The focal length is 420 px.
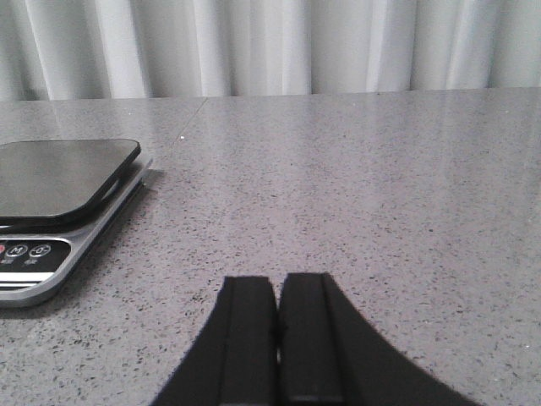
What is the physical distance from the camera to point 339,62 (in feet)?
2.242

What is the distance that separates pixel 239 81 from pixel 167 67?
4.90 inches

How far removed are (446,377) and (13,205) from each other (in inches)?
10.87

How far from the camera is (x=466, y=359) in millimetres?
199

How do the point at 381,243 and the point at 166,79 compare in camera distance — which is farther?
the point at 166,79

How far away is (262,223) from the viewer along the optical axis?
1.035 feet

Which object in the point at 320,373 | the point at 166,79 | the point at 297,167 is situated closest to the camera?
the point at 320,373

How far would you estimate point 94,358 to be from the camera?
20.7 cm

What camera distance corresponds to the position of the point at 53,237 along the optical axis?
0.267 m

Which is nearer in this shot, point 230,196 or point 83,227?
point 83,227

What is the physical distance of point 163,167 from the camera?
0.421 meters

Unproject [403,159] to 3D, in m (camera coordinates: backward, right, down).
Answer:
(-0.416, 0.135, -0.034)

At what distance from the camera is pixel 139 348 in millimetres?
212

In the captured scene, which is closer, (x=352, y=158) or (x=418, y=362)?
(x=418, y=362)

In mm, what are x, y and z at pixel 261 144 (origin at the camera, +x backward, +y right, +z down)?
(-471, -7, -56)

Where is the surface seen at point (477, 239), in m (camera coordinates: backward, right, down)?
(-0.287, 0.143, 0.032)

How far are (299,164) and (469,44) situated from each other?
1.312 feet

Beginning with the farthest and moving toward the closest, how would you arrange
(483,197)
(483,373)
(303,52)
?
(303,52) → (483,197) → (483,373)

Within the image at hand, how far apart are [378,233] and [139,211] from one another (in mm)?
188

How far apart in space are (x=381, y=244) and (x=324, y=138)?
0.218m

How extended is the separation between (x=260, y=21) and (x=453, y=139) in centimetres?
36.5

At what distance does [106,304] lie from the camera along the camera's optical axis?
0.243 metres

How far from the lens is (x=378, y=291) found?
0.797ft
